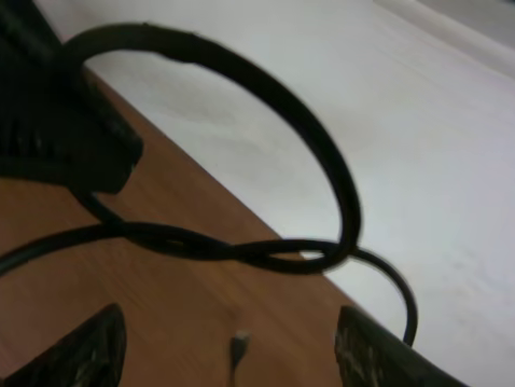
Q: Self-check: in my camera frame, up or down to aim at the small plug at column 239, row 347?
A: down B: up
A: A
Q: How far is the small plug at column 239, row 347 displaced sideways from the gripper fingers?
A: right by 9 millimeters
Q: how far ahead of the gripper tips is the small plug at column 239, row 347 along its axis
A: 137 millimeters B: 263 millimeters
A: B
